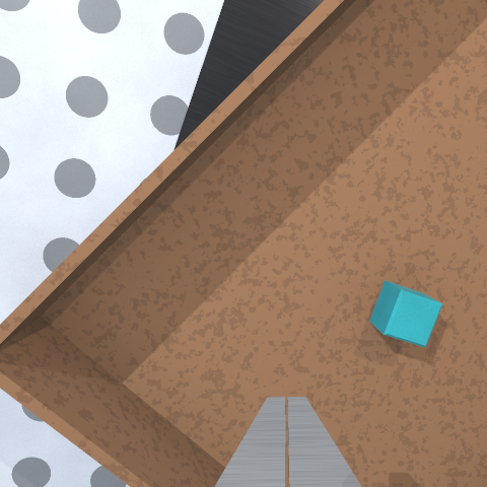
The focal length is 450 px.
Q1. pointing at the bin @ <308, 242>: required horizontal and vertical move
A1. Right by 1.2 cm, up by 1.5 cm

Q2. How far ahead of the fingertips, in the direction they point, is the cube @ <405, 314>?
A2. Approx. 11.0 cm

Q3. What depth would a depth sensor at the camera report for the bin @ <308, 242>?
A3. Approx. 23.4 cm

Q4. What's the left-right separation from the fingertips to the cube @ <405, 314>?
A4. Right by 5.9 cm

